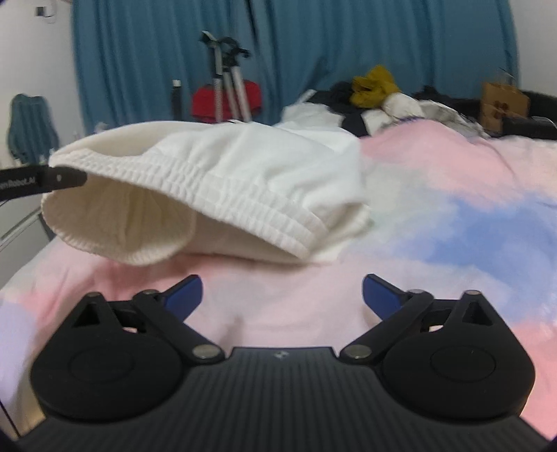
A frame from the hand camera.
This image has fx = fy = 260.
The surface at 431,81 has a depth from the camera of 125 centimeters.
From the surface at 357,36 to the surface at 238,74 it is 75 centimeters.
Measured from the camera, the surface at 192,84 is 141 centimeters away.
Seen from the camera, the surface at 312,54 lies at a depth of 129 centimeters.
